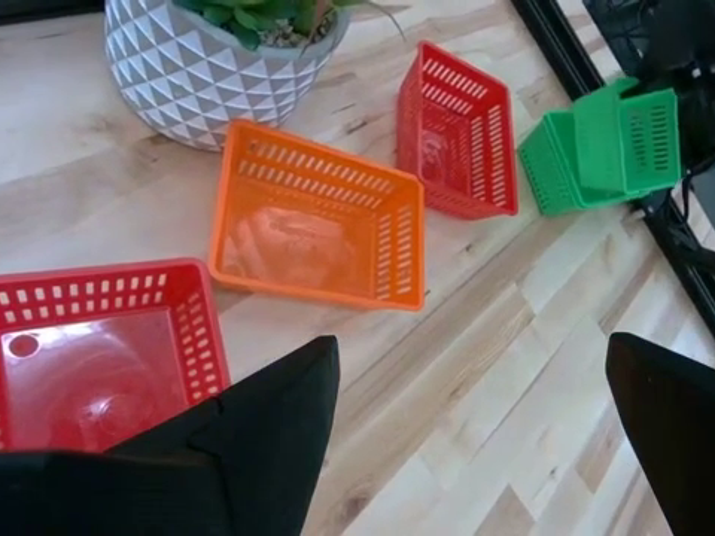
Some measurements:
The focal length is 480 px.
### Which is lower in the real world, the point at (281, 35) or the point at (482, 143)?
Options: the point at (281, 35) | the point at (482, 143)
the point at (482, 143)

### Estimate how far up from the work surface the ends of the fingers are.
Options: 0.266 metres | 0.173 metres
0.266 metres

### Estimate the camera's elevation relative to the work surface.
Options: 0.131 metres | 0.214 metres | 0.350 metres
0.350 metres

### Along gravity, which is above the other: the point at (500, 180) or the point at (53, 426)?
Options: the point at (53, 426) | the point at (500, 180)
the point at (500, 180)

